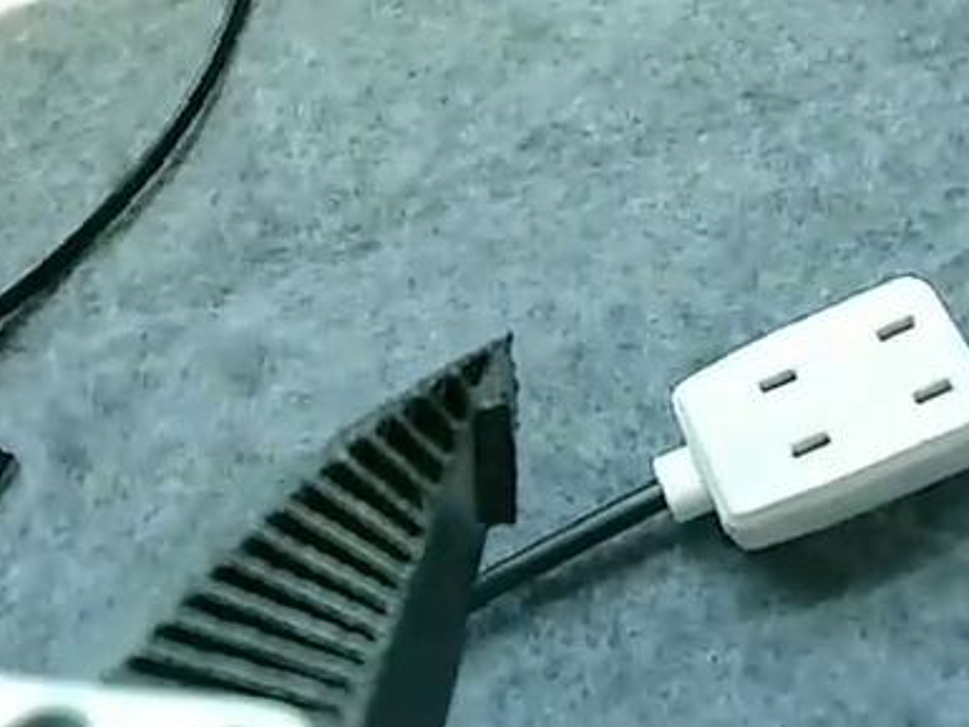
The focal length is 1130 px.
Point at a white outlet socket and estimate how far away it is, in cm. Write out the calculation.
Position in the image: (841, 408)
Edge pixels: (798, 319), (878, 504)
Apparent span = √((878 - 798)² + (504 - 319)²) = 202 px
True span ≈ 3.3 cm
Depth = focal length · true span / apparent span = 1130 · 3.3 / 202 = 18.5 cm
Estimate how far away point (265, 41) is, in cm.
28.2
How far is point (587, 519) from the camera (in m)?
0.204
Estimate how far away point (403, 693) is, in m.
0.090
